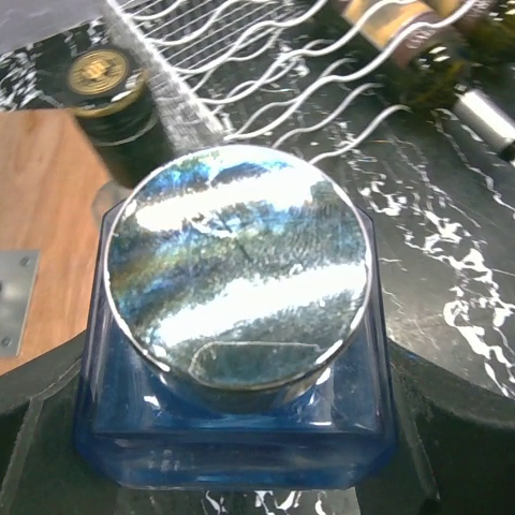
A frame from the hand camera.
If the silver cap at (238, 256) is dragged toward the wine bottle at (425, 69), which side of the silver cap at (238, 256) leads, right or left?

right

Making a two-panel strip of the wine bottle at (425, 69) and the silver cap at (238, 256) arranged as they are in the photo, which panel goes on the left, the silver cap at (238, 256) or the wine bottle at (425, 69)?

the silver cap

Compared with the wine bottle at (425, 69), does the silver cap at (238, 256) have more room between it and the photo's top edge?

yes

